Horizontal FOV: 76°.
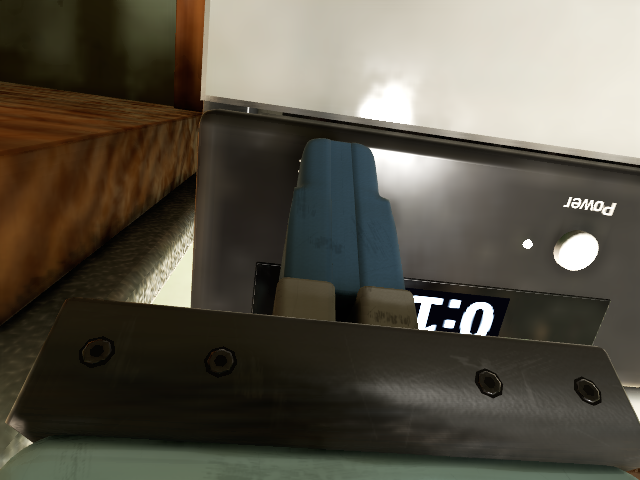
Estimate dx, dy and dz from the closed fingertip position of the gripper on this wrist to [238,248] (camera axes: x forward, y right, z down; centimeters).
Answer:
(2.4, -3.4, 2.0)

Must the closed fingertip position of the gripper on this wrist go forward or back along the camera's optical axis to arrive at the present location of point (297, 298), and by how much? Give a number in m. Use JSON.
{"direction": "back", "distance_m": 0.053}

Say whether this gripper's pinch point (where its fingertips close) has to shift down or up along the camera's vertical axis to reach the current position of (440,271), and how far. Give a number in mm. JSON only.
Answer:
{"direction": "down", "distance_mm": 29}

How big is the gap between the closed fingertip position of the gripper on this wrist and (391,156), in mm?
31

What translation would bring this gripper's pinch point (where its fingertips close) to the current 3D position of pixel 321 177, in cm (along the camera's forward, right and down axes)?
(-2.7, -0.2, 0.1)

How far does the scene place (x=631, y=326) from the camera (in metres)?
0.178

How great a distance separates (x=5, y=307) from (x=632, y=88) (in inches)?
10.97

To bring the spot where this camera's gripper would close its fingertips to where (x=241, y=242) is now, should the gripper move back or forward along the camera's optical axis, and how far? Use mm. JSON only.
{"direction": "forward", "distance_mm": 23}

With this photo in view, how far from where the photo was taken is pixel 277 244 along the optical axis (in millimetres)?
154

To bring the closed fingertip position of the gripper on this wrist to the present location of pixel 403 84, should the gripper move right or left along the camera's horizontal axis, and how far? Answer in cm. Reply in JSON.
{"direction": "right", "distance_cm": 2.6}

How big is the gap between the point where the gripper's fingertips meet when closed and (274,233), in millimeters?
33

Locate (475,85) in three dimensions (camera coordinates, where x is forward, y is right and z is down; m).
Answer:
(0.144, 0.055, -0.055)

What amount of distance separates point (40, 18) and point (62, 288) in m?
0.619

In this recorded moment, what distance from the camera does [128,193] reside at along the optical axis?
1.080 ft

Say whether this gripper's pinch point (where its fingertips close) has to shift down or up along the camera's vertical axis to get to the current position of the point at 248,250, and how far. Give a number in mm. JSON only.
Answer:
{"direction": "down", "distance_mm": 20}

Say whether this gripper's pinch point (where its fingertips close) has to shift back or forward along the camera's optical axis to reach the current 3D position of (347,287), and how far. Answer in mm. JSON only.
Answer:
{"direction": "back", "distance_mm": 47}

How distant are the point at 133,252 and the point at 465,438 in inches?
11.00

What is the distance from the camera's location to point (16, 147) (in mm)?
191

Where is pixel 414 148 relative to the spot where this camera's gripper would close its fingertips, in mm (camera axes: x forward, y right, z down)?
(16, 31, -17)

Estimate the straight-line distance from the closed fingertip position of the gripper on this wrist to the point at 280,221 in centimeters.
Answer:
2.9
